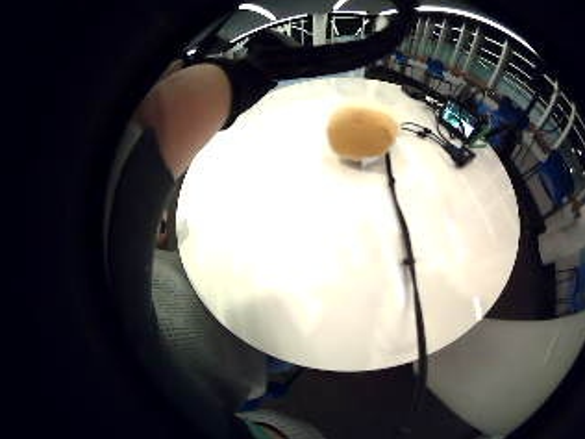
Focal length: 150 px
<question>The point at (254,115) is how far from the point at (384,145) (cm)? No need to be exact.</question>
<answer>38cm.</answer>
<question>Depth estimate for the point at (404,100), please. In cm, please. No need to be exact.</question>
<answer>34cm.</answer>
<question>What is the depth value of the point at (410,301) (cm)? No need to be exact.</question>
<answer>12cm.</answer>
